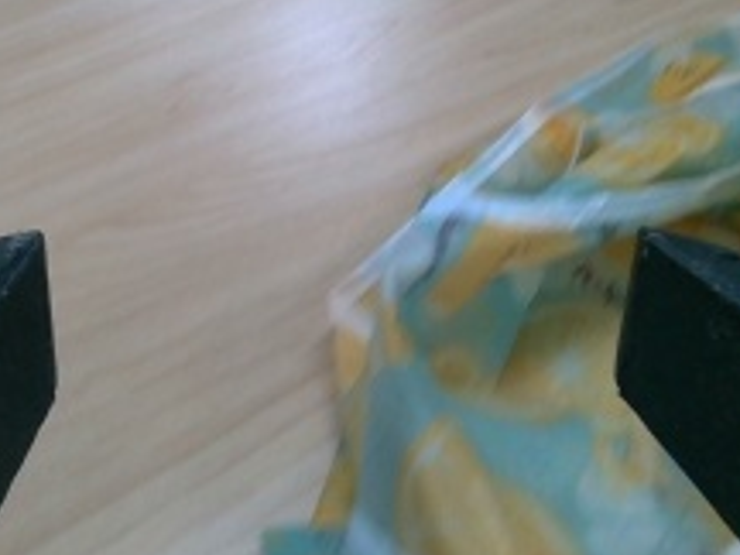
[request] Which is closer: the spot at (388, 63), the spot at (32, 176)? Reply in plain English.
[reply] Of the spot at (32, 176) and the spot at (388, 63), the one nearer the lens is the spot at (32, 176).
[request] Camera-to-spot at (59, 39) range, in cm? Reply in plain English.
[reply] The spot at (59, 39) lies at roughly 36.6cm from the camera.
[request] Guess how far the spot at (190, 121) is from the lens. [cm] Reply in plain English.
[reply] The depth of the spot at (190, 121) is 33.0cm.
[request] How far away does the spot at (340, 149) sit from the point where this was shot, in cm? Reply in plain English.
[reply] The distance from the camera to the spot at (340, 149) is 32.5cm.
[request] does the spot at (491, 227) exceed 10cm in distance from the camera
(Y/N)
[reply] Y
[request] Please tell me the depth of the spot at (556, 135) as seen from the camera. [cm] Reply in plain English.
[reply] The camera sees the spot at (556, 135) at a depth of 26.4cm.
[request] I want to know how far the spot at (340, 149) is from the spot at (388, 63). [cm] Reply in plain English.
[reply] The spot at (340, 149) and the spot at (388, 63) sit about 6.7cm from each other.
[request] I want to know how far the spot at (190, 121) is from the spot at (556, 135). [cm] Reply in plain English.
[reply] A string stretched from the spot at (190, 121) to the spot at (556, 135) would measure 16.1cm.
